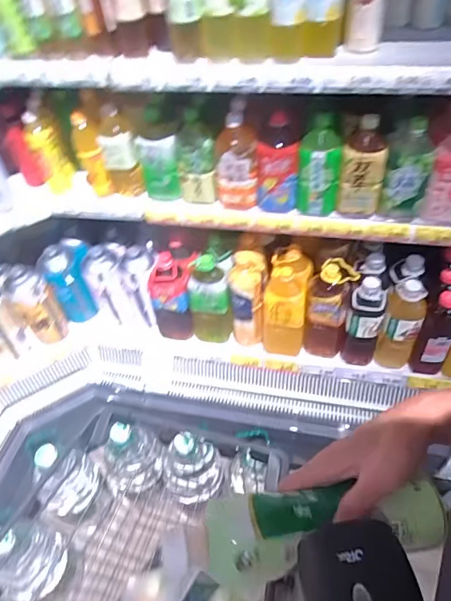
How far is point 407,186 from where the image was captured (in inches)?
35.16

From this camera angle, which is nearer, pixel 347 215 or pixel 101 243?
pixel 347 215

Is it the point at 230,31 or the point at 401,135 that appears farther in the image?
the point at 401,135

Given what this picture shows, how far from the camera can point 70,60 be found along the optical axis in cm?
86.7

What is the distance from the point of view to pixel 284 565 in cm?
32.2

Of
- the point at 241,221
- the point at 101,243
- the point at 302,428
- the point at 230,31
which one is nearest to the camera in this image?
the point at 230,31

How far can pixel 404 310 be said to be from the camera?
1043 mm

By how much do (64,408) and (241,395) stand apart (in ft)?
1.63

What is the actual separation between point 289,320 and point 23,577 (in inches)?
35.20

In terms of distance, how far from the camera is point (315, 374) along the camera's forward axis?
1.22 m

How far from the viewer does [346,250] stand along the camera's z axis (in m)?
1.14

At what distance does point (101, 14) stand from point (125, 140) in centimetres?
23.2

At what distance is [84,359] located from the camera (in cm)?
133.5

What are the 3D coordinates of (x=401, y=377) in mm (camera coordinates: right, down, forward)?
(455, 200, 1151)

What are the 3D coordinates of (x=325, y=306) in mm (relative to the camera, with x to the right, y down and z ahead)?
(241, 14, 1070)

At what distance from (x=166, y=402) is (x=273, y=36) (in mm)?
919

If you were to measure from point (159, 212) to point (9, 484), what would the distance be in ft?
2.62

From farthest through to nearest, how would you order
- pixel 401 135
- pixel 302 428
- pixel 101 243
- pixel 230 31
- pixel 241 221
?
1. pixel 101 243
2. pixel 302 428
3. pixel 241 221
4. pixel 401 135
5. pixel 230 31

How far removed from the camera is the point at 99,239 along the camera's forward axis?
4.260ft

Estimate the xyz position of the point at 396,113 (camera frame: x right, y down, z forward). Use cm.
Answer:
(32.4, -35.5, 84.3)

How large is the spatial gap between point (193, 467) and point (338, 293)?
615 millimetres

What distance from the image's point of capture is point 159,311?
124.2cm

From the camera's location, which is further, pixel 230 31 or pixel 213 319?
pixel 213 319
